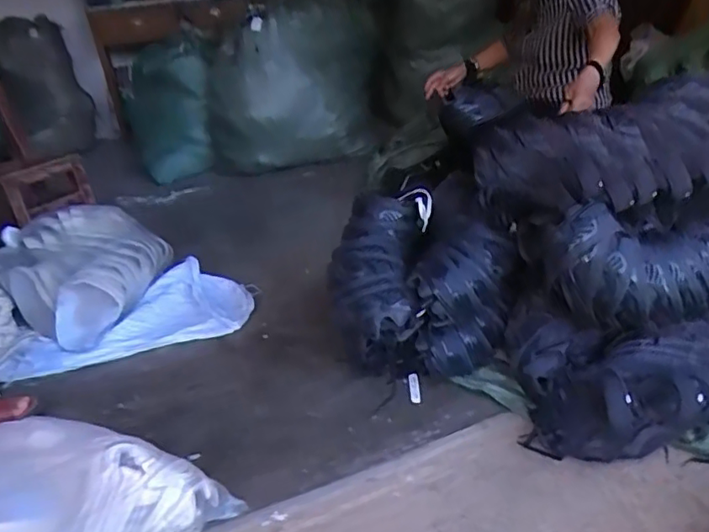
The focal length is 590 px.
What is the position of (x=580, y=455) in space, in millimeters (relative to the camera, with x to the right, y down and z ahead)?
(339, 284, 867)

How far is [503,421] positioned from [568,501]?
0.594 feet

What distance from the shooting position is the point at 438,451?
980 mm

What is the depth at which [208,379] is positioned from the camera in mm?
1316

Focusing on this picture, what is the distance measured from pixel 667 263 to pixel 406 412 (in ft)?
1.655

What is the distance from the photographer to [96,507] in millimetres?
834

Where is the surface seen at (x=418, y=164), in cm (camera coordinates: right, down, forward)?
(25.6, -40.4, 234.1)

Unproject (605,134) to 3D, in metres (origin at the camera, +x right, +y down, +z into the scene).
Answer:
(0.405, -0.212, 0.931)

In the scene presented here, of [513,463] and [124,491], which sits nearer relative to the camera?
[124,491]

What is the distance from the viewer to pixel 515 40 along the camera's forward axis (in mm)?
1751

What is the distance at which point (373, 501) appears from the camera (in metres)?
0.909

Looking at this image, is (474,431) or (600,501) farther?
(474,431)

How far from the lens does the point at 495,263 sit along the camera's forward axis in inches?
42.73

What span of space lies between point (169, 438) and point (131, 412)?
14.7 centimetres

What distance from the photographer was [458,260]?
104.1cm

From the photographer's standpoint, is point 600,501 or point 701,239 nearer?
point 600,501

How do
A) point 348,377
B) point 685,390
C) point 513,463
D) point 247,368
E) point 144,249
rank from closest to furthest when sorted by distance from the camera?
point 685,390, point 513,463, point 348,377, point 247,368, point 144,249

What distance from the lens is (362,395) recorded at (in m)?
1.153

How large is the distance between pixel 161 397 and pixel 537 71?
1.477 metres

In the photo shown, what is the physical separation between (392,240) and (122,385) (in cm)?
72.1

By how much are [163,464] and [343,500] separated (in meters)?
0.276

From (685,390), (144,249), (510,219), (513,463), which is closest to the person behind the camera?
(685,390)

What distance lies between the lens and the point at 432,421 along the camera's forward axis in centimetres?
102.2
